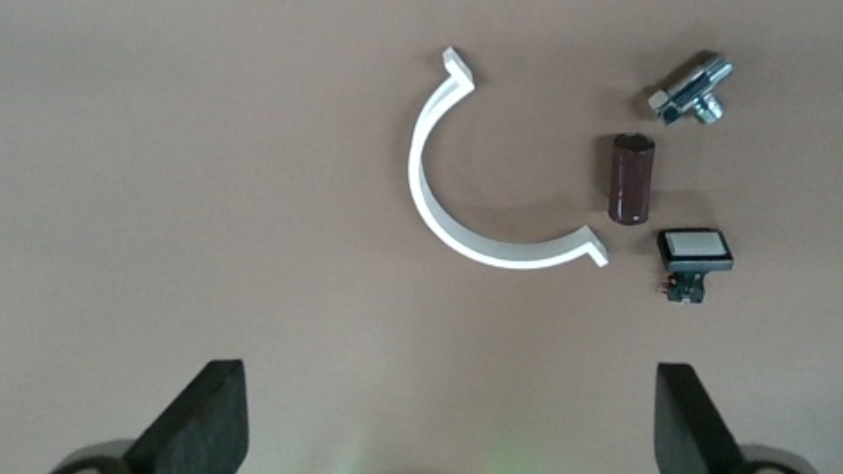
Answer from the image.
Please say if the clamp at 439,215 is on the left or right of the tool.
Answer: It's left for the clamp at 439,215.
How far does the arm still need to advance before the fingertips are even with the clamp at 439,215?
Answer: 346 mm forward.
